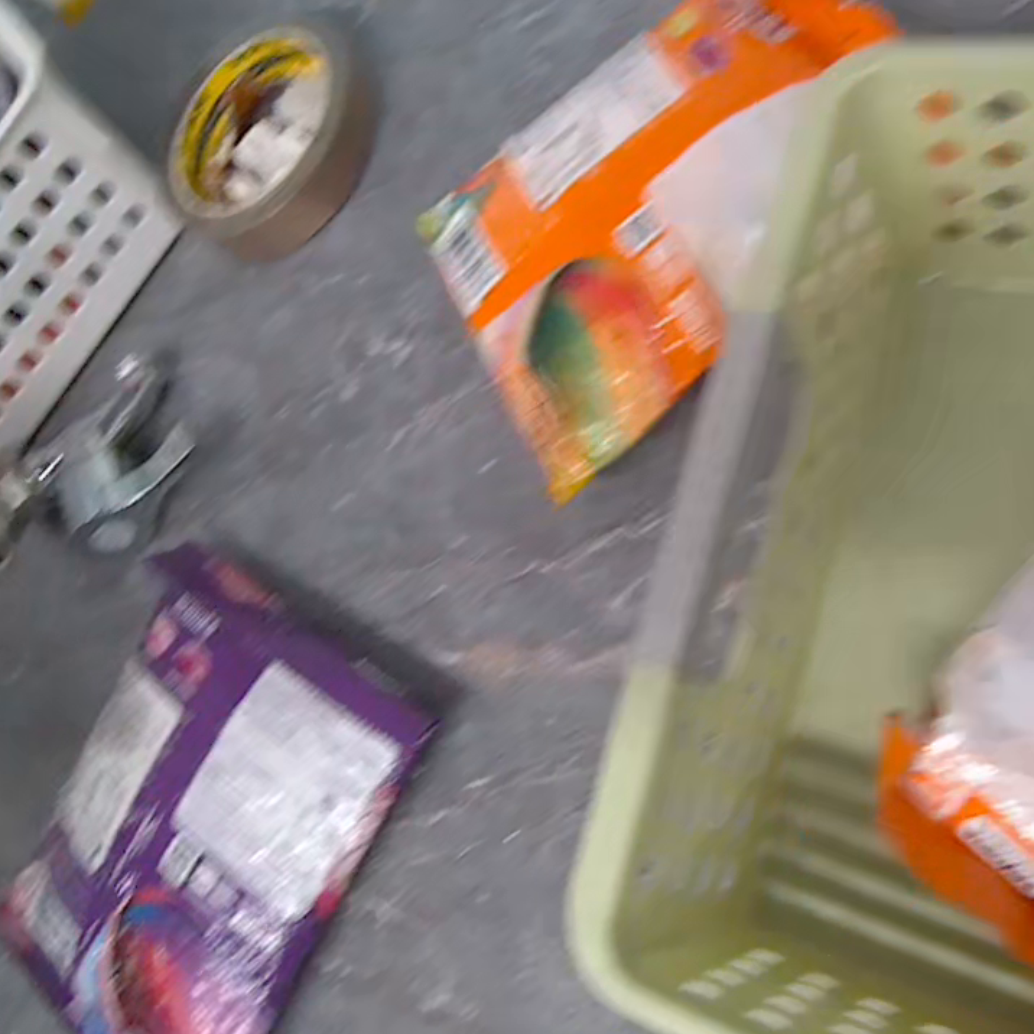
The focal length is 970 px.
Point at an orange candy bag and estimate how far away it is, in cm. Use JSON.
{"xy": [594, 241], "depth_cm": 31.0}
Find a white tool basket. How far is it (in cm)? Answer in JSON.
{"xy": [26, 266], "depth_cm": 39.7}
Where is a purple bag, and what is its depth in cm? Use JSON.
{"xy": [257, 741], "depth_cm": 32.6}
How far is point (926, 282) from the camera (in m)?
0.296
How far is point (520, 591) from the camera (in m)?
0.331
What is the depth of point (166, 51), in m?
0.475
